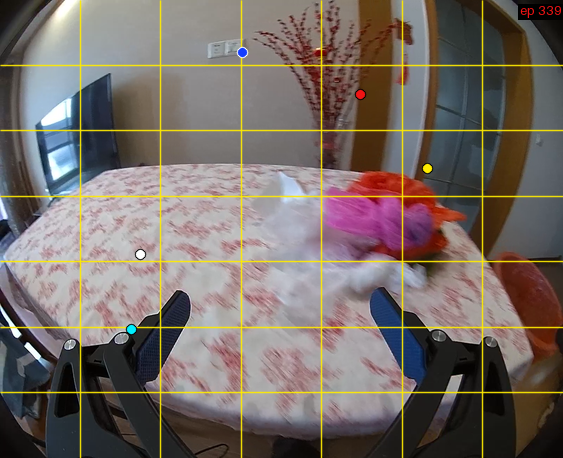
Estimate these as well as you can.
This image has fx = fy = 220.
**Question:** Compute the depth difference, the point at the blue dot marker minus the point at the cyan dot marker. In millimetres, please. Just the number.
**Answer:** 548

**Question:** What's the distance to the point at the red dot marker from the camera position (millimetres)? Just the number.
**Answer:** 767

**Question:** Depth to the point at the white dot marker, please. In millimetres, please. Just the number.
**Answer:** 274

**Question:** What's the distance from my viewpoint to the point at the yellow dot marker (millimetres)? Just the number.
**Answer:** 1191

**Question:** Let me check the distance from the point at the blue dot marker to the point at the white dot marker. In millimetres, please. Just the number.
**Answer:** 942

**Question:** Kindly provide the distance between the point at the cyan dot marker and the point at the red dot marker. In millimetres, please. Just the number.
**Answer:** 1045

